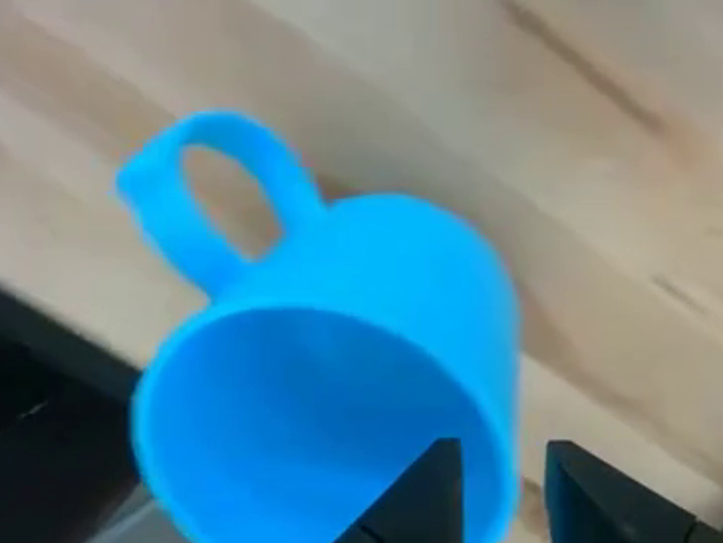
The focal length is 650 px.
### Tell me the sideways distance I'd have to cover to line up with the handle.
left: 0.069 m

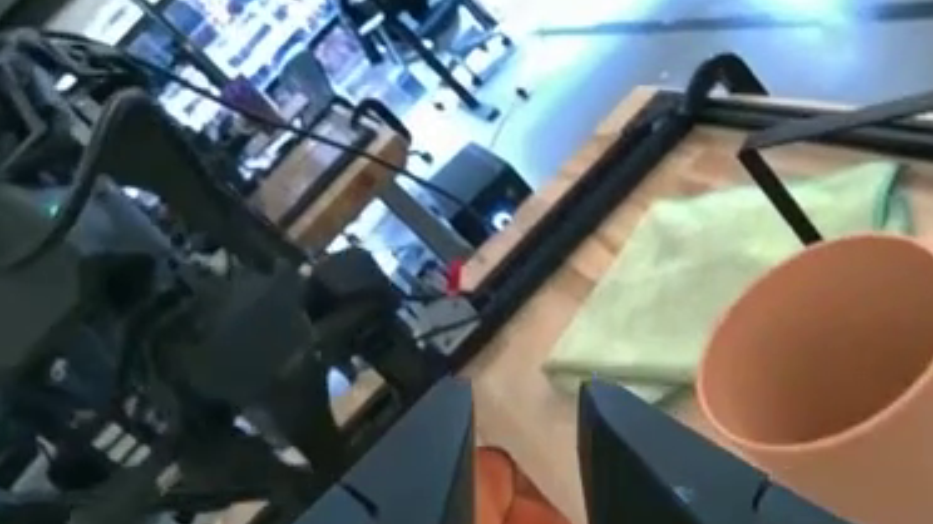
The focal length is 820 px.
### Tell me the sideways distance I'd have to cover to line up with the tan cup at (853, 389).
right: 0.130 m

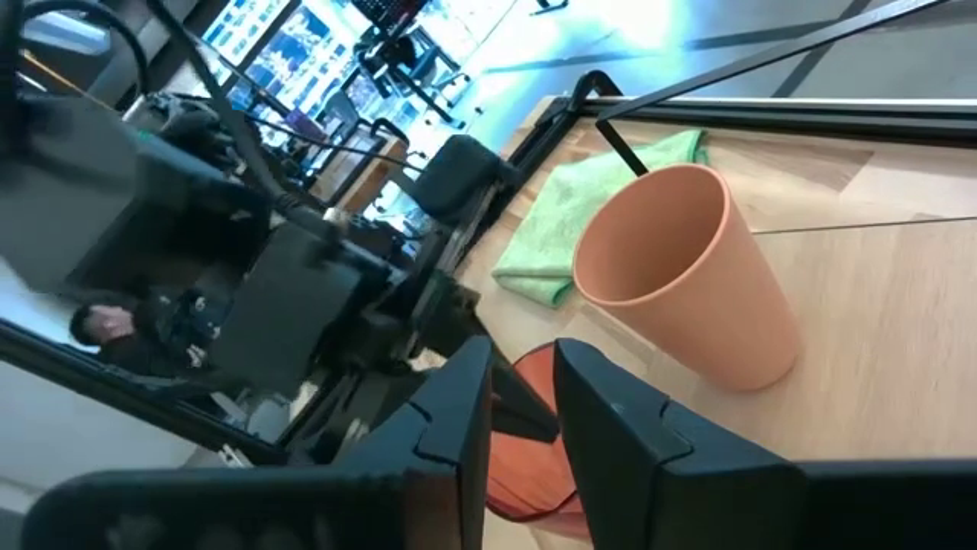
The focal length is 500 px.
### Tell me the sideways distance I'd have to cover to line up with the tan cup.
right: 0.096 m

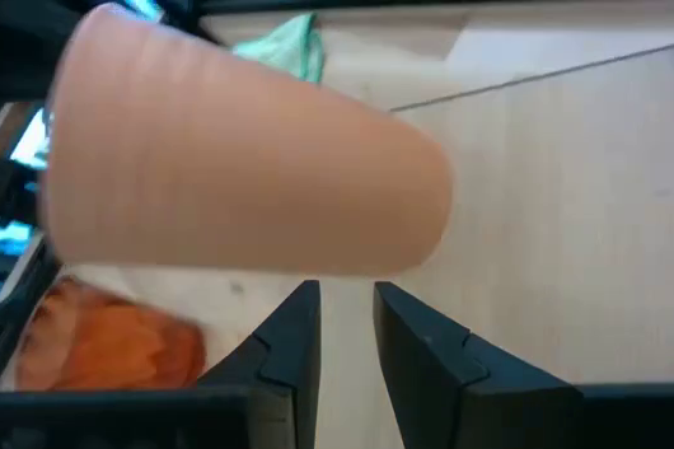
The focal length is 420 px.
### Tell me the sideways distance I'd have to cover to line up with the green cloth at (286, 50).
left: 0.043 m

